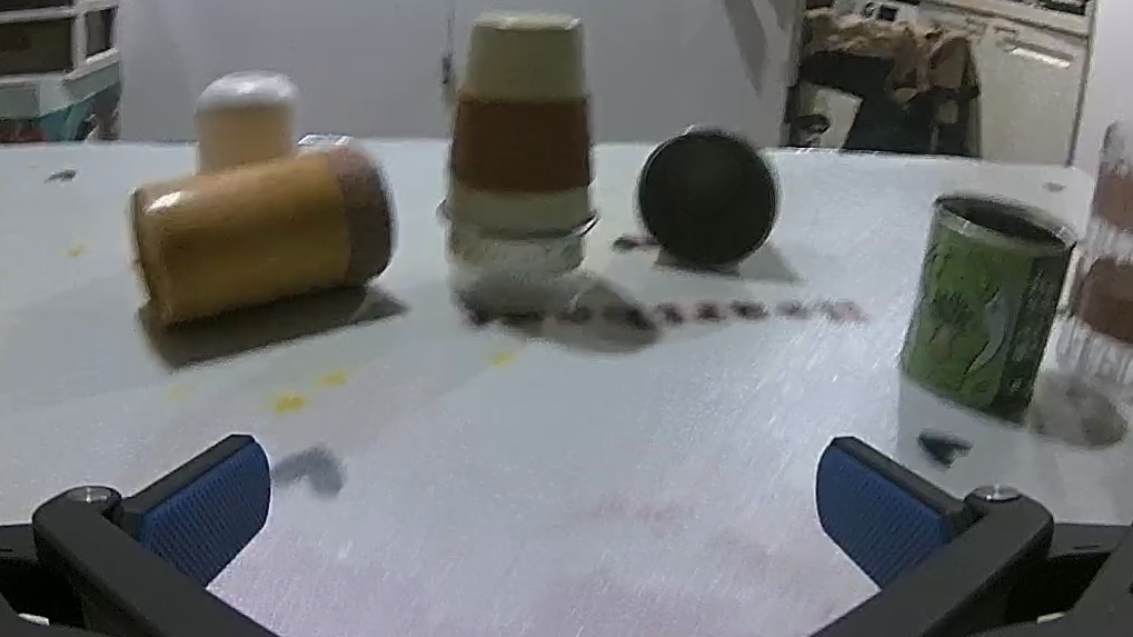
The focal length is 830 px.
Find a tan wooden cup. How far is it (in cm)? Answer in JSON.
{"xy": [262, 245], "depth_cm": 37.2}
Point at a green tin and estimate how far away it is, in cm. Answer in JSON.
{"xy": [985, 301], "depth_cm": 32.4}
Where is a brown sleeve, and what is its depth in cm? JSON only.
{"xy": [524, 117], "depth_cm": 39.4}
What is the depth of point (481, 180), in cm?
40.2
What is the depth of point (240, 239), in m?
0.36
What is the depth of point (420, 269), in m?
0.46
